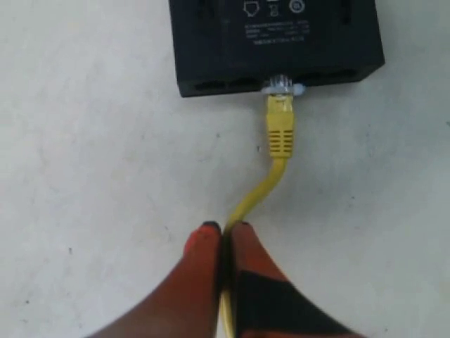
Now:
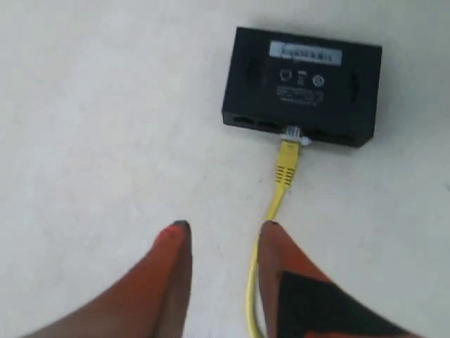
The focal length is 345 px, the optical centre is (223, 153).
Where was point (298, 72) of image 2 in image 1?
out of view
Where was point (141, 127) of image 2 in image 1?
[37, 77]
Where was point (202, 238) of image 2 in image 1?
[135, 223]
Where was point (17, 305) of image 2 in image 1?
out of view
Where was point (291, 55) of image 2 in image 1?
out of view
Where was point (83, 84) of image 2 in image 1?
out of view
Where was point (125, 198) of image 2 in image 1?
[20, 178]
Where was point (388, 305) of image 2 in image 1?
[374, 284]
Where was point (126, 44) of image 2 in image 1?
out of view
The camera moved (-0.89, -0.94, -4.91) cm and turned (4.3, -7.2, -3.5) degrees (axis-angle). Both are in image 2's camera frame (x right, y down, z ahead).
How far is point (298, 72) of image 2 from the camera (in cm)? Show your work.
Match in image 1: out of view, so can't triangulate
Estimated depth ≈ 17.7 cm
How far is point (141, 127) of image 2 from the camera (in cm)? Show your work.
Match in image 1: (37, 77)
Lens distortion: small
Without the rotation = (37, 77) rotated by (-4.3, 7.2, 3.5) degrees = (96, 98)
Parallax in x = 96 - 141 = -45 px
Pixels from centre = 96 - 223 = -127 px
Depth = (focal length × move right - pixels from centre × move ahead) / parallax = (345 × (-0.89) - (-127) × (-4.91)) / (-45) = (-307.05 - 623.57) / (-45) = -930.62 / (-45) = 20.7 cm
